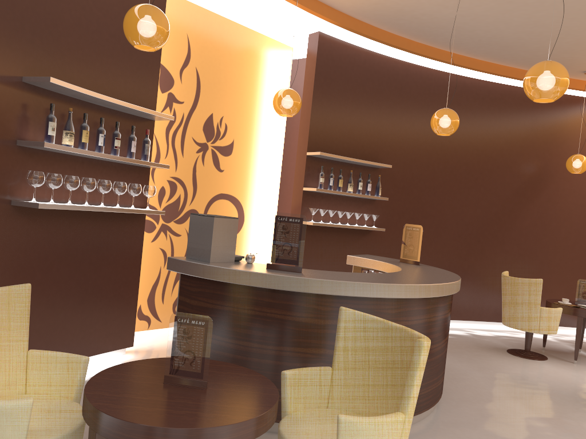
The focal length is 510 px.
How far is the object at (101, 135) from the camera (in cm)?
410.5
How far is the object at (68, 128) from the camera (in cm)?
382.4
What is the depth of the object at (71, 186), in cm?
388.7
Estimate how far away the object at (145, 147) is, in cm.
454.3
